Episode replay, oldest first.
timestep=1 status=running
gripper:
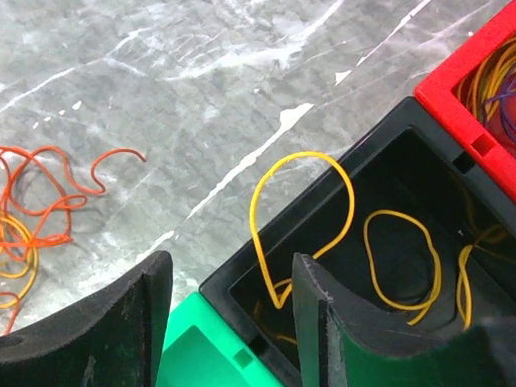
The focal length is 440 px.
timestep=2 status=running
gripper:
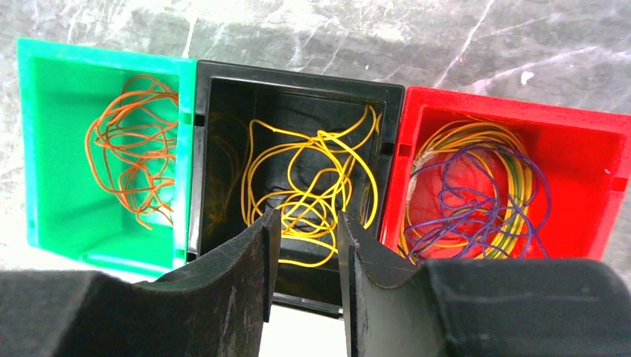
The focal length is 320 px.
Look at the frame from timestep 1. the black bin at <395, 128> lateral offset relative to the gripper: 0.065 m to the right
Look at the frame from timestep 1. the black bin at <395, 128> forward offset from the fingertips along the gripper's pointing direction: 0.057 m
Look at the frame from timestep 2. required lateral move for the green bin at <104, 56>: left
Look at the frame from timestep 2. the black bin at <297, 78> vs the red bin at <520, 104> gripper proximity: the black bin
